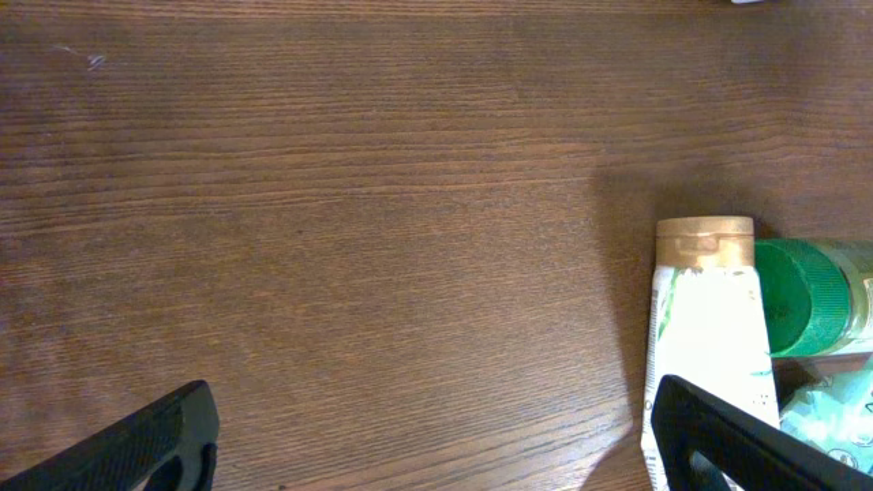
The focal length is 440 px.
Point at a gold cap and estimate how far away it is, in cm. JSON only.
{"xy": [701, 240], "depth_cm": 23.6}
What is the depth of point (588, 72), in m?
0.282
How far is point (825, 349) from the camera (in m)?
0.234
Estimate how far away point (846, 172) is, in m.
0.318
